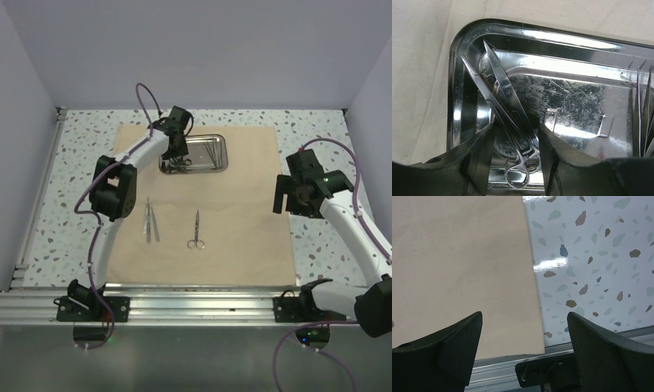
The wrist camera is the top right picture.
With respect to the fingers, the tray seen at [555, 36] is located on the right.
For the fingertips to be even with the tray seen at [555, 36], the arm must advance 4.9 centimetres.
